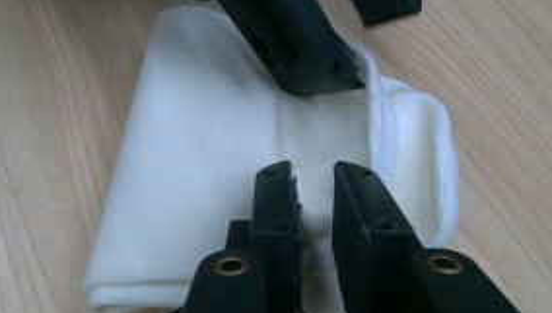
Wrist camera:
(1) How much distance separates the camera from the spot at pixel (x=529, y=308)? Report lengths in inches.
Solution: ~5.3 inches.
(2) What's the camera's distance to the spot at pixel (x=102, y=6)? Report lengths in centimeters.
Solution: ~15.5 centimeters.
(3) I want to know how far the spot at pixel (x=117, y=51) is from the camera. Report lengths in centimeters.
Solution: ~14.8 centimeters.
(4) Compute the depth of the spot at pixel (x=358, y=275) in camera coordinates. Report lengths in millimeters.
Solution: ~73 millimeters.
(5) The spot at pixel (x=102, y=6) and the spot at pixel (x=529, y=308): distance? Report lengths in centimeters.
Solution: ~18.0 centimeters.
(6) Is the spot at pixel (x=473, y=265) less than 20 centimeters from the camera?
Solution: Yep.
